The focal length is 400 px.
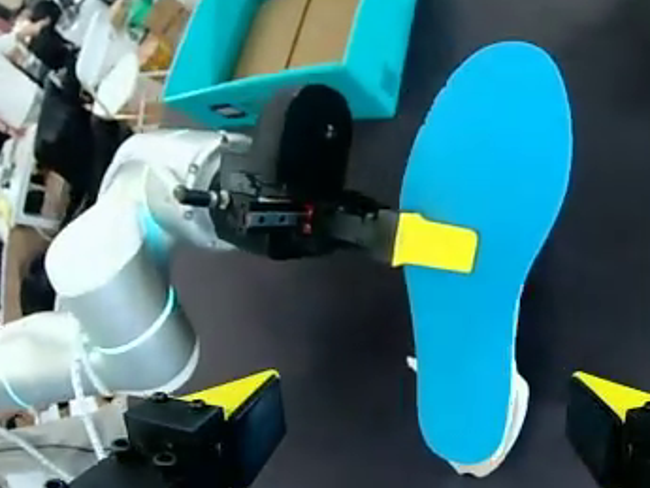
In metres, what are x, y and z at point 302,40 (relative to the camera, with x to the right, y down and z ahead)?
(-0.055, -0.348, 0.627)

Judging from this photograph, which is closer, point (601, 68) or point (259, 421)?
point (259, 421)

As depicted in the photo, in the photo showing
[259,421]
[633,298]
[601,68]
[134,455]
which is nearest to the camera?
[134,455]

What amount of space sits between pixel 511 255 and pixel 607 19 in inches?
17.55

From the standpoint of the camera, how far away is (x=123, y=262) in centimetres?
29.6

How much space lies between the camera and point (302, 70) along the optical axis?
1.402ft

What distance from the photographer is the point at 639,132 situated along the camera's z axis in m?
0.339

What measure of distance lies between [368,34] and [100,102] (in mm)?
1943

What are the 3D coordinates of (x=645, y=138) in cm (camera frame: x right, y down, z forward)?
(36.0, -12.5, 33.4)

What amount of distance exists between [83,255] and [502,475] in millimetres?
496

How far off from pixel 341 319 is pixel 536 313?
0.817 feet

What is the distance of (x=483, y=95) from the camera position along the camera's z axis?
19.3 cm

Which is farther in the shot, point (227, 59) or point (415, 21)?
point (227, 59)

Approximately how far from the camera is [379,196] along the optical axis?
1.682ft

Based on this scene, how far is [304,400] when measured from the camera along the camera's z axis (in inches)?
21.44

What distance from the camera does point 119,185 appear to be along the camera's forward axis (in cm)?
33.8

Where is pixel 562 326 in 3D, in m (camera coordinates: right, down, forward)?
(0.256, 0.095, 0.373)

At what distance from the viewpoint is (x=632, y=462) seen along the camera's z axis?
55mm

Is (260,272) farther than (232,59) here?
No

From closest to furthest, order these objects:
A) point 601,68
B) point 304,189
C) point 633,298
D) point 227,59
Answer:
point 304,189, point 633,298, point 601,68, point 227,59

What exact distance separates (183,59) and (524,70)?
1.976 ft

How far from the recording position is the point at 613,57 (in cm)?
35.9

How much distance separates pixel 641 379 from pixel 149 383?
510 mm
